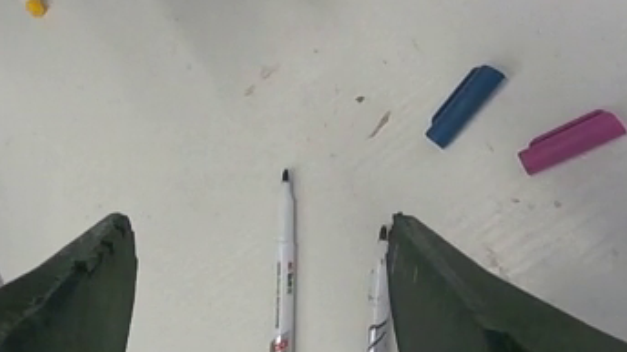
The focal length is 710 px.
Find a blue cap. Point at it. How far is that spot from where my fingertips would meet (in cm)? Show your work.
Where the fingertips would meet: pixel (262, 231), depth: about 14.9 cm
Blue cap: pixel (482, 79), depth: about 31.1 cm
Ahead = object depth - fingertip depth = 31.1 - 14.9 = 16.2 cm
Right of the fingertips: about 9.5 cm
Down from the fingertips: about -4.7 cm
Straight-line distance = sqrt(ahead^2 + right^2 + down^2) = sqrt(16.2^2 + 9.5^2 + (-4.7)^2) = 19.4 cm
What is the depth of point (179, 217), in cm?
37.4
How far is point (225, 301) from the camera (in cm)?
35.4
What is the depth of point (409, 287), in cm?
12.7
